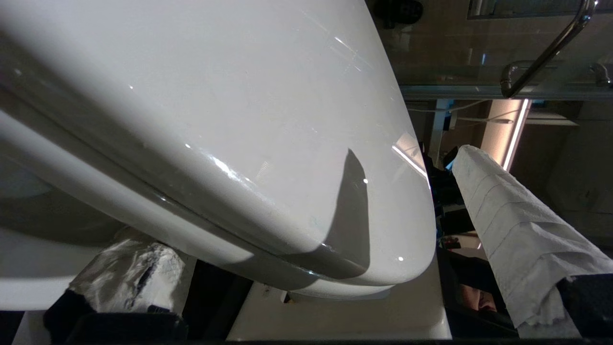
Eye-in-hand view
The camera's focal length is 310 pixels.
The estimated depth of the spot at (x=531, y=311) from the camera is 64 mm.
